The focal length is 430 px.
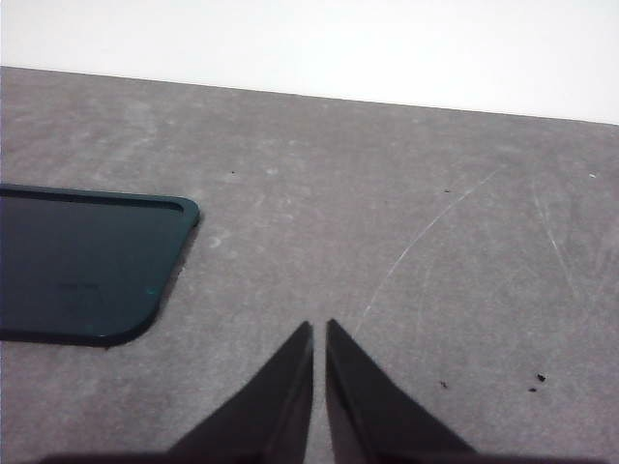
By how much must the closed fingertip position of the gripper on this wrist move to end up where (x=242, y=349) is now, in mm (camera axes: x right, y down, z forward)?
(-46, 41, 138)

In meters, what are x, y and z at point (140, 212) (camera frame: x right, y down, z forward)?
(-0.148, -0.016, 0.366)

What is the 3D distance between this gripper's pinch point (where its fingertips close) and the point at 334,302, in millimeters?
181

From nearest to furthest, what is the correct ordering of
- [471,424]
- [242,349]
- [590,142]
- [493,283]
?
[471,424]
[242,349]
[493,283]
[590,142]

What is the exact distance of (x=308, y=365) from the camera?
10.0 cm

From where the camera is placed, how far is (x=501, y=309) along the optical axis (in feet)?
1.024

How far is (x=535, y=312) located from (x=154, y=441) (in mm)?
258

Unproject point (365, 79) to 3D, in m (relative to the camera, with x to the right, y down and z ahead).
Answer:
(0.073, -0.231, 0.669)

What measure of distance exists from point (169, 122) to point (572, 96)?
1.942 feet

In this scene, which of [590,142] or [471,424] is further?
[590,142]

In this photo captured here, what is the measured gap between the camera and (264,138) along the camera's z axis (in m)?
0.532

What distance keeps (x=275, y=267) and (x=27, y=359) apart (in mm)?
161

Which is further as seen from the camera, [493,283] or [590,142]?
[590,142]

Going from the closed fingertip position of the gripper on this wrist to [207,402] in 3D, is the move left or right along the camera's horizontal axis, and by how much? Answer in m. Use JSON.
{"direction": "left", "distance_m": 0.059}

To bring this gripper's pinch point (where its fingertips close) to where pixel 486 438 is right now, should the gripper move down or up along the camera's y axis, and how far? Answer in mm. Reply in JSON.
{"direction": "down", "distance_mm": 78}

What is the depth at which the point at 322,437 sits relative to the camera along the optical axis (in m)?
0.219

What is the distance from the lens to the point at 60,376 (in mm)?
235

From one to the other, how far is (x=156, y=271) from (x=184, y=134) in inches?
10.22

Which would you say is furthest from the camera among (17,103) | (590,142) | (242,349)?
(590,142)

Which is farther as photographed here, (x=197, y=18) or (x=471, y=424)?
(x=197, y=18)

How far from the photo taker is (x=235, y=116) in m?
0.586

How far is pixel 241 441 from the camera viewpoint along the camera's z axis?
0.069 metres

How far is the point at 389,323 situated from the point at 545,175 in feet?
1.109

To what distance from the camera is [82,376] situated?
0.236 metres

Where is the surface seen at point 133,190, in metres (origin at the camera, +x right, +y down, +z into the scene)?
(-0.168, -0.037, 0.401)

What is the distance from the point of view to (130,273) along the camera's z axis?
301mm
